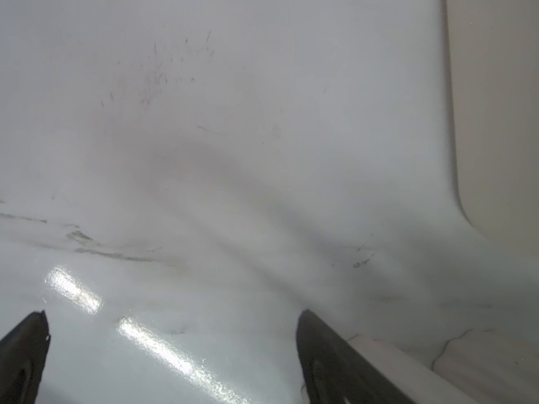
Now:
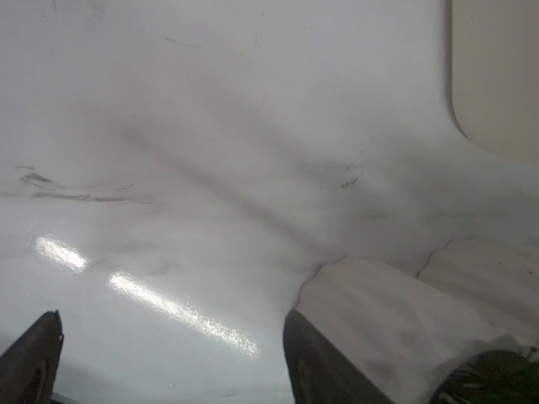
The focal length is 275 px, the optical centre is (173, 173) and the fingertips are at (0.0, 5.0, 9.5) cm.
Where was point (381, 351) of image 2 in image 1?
out of view
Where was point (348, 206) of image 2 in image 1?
[359, 286]
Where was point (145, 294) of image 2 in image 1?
[163, 352]
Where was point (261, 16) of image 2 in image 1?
[280, 112]
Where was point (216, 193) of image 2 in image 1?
[235, 262]
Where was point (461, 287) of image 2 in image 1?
[477, 384]
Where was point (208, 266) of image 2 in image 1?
[224, 331]
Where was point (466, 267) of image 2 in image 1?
[482, 363]
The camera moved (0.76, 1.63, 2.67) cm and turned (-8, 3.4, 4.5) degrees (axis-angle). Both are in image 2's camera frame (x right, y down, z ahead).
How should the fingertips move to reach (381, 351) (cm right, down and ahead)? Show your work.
Match in image 1: out of view, so can't triangulate
Depth ≈ 13.7 cm
Right of the camera ≈ 10.4 cm
Down from the camera ≈ 8.4 cm
Offset = (right, down, depth) - fingertips = (10.4, 8.4, 13.7) - (0.0, 5.0, 9.5) = (10.4, 3.4, 4.2) cm
Would closing now pinch that exact spot? no
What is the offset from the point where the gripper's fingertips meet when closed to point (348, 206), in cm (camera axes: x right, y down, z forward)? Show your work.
Match in image 1: (359, 286)
Lens distortion: small, but non-square pixels can throw off triangulation
Depth ≈ 19.1 cm
Right of the camera = (x - centre x) * depth / focal length = (348 - 173) * 19.1 / 275 = 12.2 cm
Down from the camera = (y - centre y) * depth / focal length = (206 - 173) * 19.1 / 275 = 2.3 cm
Offset = (right, down, depth) - fingertips = (12.2, 2.3, 19.1) - (0.0, 5.0, 9.5) = (12.2, -2.7, 9.6) cm
Would closing now pinch that exact spot? no
